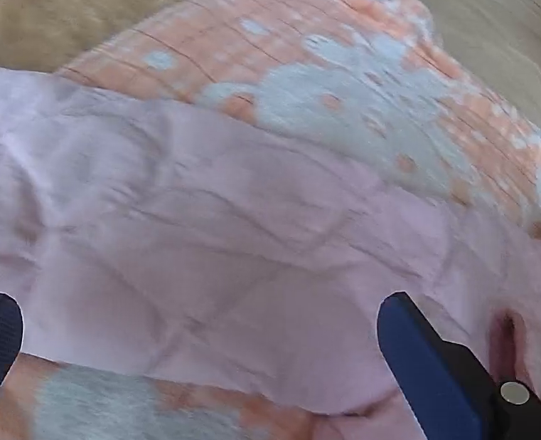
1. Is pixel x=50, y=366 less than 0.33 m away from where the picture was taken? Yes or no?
Yes
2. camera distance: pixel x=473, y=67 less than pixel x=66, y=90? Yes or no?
No
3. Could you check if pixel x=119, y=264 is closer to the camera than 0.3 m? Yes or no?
Yes
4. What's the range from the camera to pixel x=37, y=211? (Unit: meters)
0.185
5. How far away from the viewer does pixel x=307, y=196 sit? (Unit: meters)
0.252
